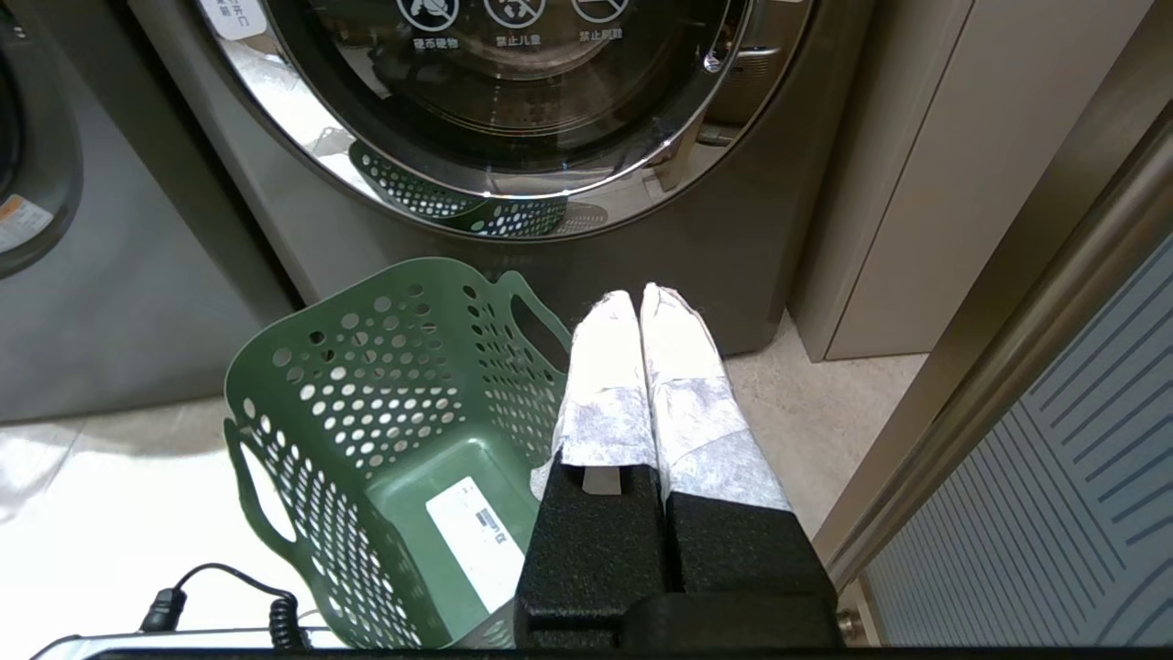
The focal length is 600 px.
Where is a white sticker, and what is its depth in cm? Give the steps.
Pixel: (478, 539)
Edge pixels: (456, 558), (505, 528)
Apparent size = √((505 - 456)² + (558 - 528)²) = 57 px
Actual size ≈ 6.8 cm
Depth = focal length × actual size / apparent size = 600 × 6.8 / 57 = 71.6 cm
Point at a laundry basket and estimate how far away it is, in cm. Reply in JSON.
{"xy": [392, 390], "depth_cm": 72.1}
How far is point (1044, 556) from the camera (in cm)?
33.7
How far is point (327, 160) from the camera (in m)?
0.582
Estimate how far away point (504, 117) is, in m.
0.563
